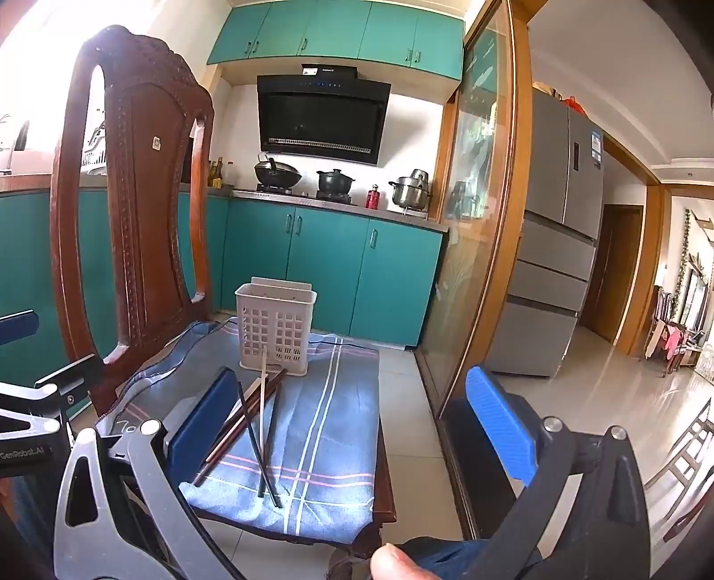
the chopsticks at 261,425 ↔ the holder at 276,328 distance ... 0.18 meters
line length the surface at 391,369 to the surface at 246,268 ... 1.02 meters
the holder at 276,328 z distance from camera ... 0.48 meters
the surface at 160,217 or the surface at 342,241 nearer camera ... the surface at 160,217
distant one of the chopsticks at 261,425, the surface at 391,369 ... the surface at 391,369
Euclidean distance the surface at 434,366 to the surface at 575,275 ... 1.10 meters
distance from camera to the surface at 575,275 ... 1.31 meters
the surface at 235,229 z distance from camera ... 1.50 meters
